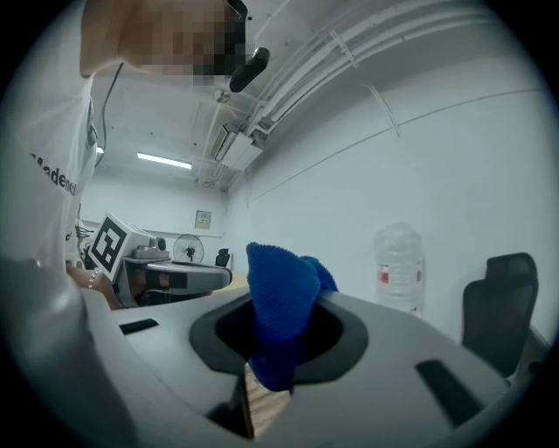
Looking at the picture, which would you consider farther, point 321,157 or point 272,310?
point 321,157

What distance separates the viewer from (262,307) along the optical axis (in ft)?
0.222

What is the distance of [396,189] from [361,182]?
281 mm

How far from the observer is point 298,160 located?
61.71 inches

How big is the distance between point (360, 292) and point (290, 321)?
1.083m

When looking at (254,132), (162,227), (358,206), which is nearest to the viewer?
(358,206)

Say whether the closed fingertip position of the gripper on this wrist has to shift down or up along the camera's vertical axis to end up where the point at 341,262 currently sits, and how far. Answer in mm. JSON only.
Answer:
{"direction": "down", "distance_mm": 278}

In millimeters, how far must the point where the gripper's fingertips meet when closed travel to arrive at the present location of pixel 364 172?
1133

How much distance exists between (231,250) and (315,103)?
348.7 centimetres

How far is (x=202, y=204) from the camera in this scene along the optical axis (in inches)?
140.87

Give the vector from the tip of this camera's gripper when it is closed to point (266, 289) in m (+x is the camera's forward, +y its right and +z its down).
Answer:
(-0.037, -0.001, -0.015)

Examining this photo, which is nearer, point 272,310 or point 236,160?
point 272,310

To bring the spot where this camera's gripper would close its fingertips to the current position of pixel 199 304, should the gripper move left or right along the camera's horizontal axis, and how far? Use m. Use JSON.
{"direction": "left", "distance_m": 0.042}

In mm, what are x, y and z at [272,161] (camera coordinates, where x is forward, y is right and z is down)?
(2075, -153, -997)

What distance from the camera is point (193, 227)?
134.75 inches

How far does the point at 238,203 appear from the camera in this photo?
10.296 ft

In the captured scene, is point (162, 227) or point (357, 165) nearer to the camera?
point (357, 165)

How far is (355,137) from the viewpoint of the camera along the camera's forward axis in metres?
0.980

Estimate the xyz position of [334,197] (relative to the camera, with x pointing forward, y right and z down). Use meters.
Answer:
(1.129, 0.473, -0.218)

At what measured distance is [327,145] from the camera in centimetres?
121.7

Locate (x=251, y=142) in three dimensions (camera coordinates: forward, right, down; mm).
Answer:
(1881, -463, -1256)

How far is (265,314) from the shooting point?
0.066 meters

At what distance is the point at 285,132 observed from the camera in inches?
73.42

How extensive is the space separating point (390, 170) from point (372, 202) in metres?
0.274

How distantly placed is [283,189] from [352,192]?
0.957m

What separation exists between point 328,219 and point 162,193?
416.3 cm

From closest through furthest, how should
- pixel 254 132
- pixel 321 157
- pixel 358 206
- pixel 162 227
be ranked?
1. pixel 358 206
2. pixel 321 157
3. pixel 254 132
4. pixel 162 227
